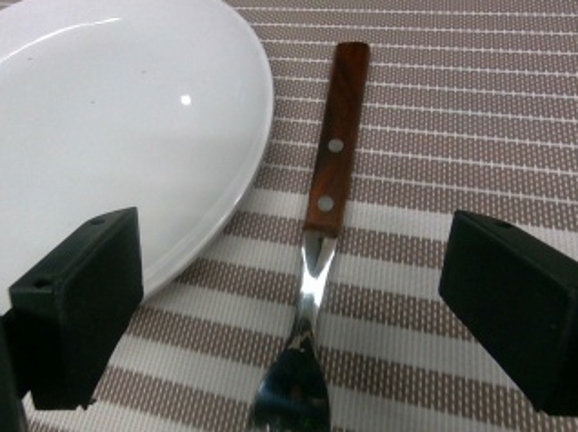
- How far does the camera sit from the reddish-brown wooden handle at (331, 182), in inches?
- 6.0 in.
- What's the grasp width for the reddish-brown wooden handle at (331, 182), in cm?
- 1.5 cm.
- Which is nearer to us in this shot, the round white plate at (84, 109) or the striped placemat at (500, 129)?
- The striped placemat.
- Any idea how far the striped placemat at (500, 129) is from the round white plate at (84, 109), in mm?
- 191 mm.
